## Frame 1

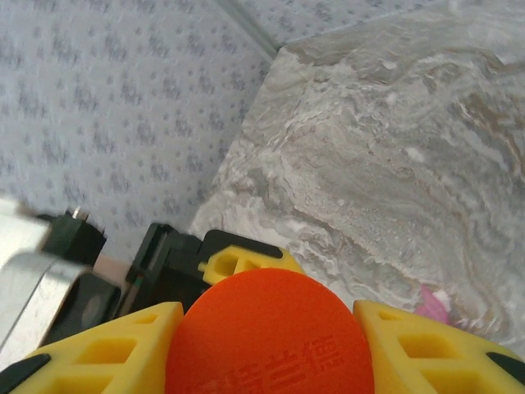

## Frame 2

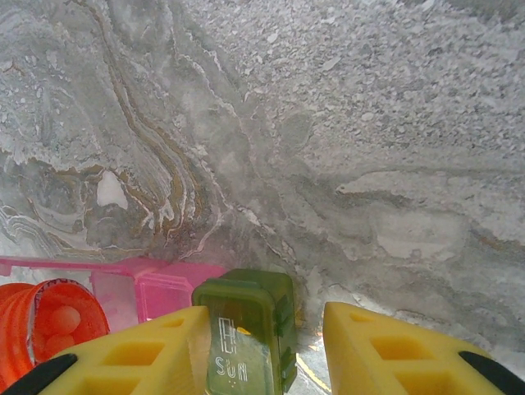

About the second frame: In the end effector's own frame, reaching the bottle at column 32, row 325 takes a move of seven centimetres to the left, one centimetre down and zero centimetres forward.
